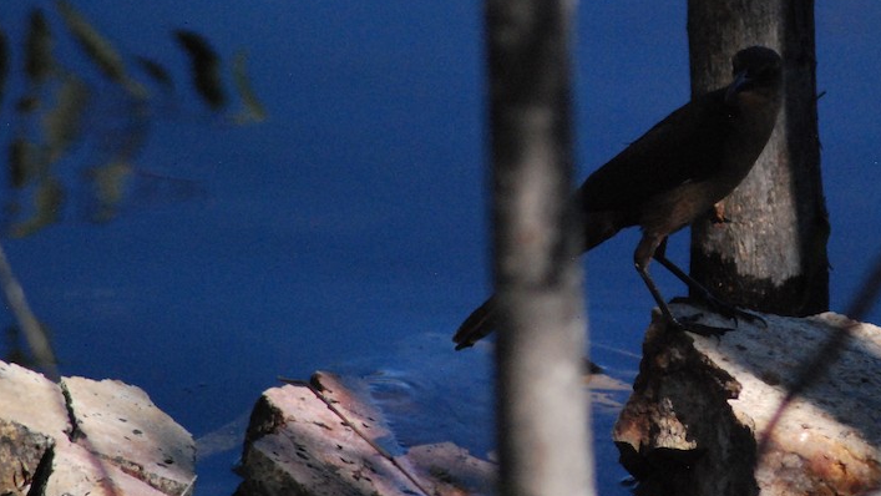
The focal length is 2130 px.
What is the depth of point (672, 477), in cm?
141.7
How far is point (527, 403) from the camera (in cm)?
71.0
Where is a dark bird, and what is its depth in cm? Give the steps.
Location: (676, 177)
Endpoints: (470, 344), (780, 57)
Span in pixels = √((780 - 470)² + (344 - 57)²) = 422 px
Real span ≈ 29.0 cm
Depth = focal length · real span / span in pixels = 2130 · 29.0 / 422 = 146.4 cm
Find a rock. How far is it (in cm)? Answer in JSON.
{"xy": [800, 459], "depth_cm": 131.2}
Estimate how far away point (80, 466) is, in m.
1.285
